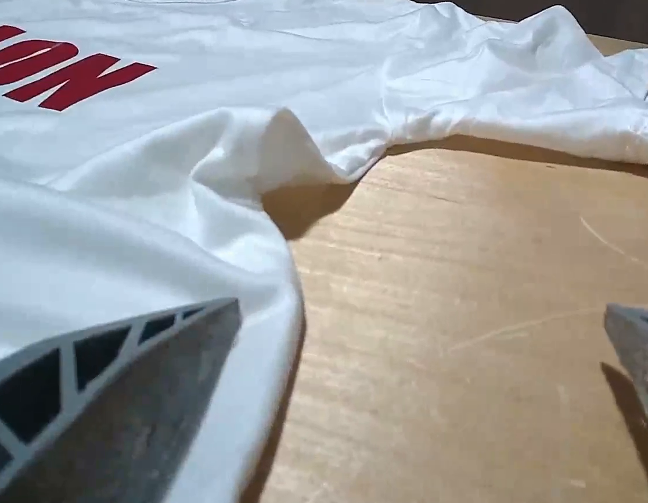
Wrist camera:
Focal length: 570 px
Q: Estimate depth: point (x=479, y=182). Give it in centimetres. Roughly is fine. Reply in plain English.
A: The range from the camera to point (x=479, y=182) is 19cm.
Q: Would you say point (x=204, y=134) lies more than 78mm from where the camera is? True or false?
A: True.
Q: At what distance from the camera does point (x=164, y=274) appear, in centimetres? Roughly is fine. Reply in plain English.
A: The z-distance from the camera to point (x=164, y=274) is 14cm.
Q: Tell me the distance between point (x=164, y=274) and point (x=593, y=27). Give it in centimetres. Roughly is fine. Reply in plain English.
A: The distance separating point (x=164, y=274) and point (x=593, y=27) is roughly 97cm.
